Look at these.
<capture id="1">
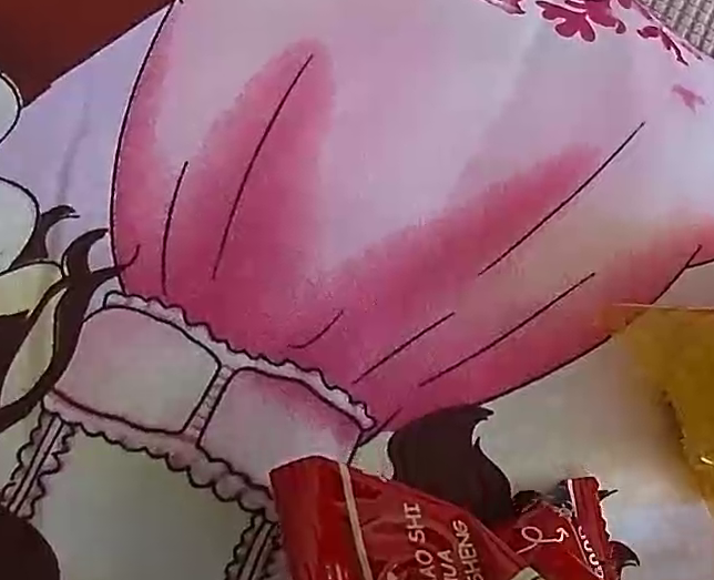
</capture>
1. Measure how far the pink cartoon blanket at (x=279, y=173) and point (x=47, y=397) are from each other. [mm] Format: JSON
{"result_mm": 68}
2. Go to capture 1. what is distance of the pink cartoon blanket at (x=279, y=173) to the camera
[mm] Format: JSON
{"result_mm": 150}
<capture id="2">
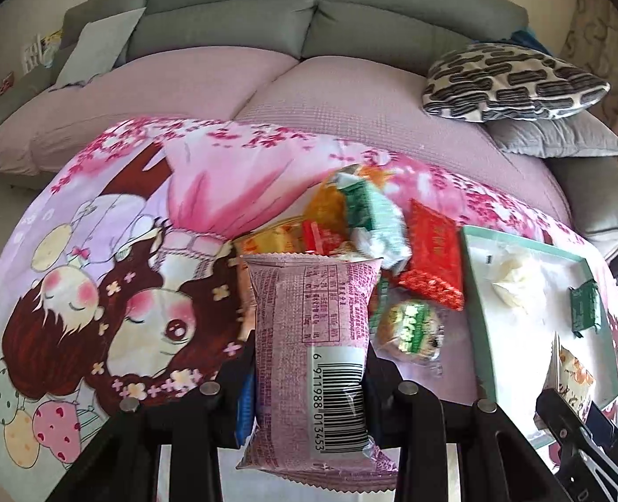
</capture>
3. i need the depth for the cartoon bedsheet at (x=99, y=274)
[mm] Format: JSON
{"result_mm": 201}
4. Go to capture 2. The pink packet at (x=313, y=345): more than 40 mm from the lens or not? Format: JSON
{"result": true}
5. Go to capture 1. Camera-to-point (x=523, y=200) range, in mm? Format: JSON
{"result_mm": 170}
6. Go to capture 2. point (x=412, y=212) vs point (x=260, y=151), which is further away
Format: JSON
{"result": "point (x=260, y=151)"}
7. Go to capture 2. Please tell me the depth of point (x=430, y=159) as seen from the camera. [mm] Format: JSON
{"result_mm": 379}
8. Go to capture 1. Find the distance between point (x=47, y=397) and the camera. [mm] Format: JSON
{"result_mm": 116}
